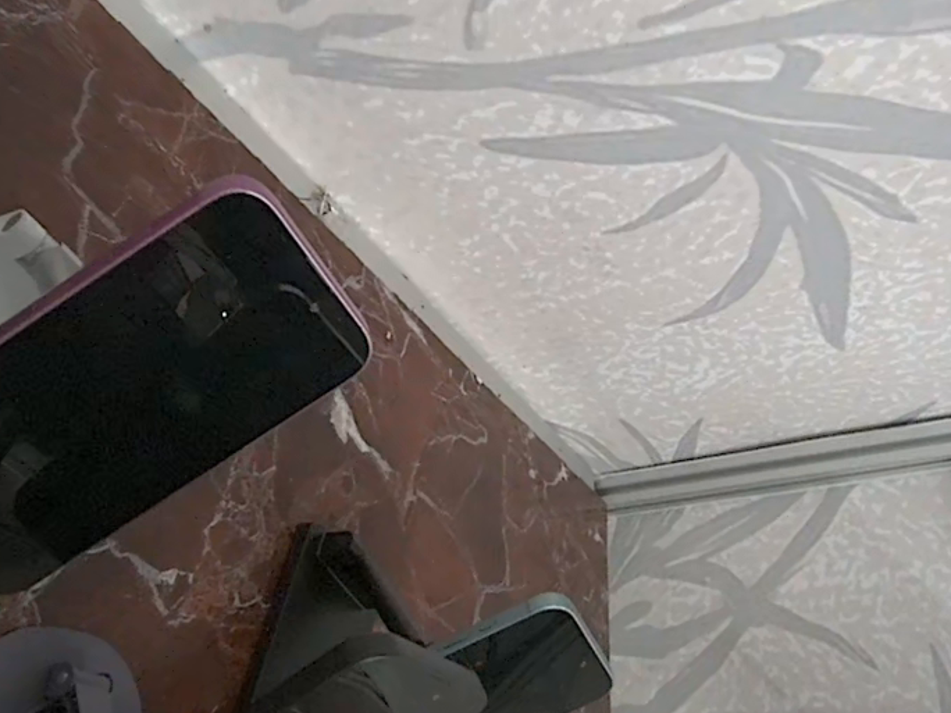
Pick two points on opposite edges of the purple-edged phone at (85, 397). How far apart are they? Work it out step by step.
Physical size ≈ 7.0 cm
Edges: (27, 310), (156, 503)
Apparent size = sqrt((156 - 27)^2 + (503 - 310)^2) = 232 px
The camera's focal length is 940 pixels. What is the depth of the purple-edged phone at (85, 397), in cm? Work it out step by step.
Depth = focal length * physical size / apparent size = 940 * 7.0 / 232 = 28.4 cm
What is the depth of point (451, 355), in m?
0.66
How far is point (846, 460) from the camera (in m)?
0.86
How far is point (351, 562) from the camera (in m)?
0.47
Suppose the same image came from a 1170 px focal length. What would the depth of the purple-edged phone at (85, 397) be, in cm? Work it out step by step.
Depth = focal length * physical size / apparent size = 1170 * 7.0 / 232 = 35.3 cm
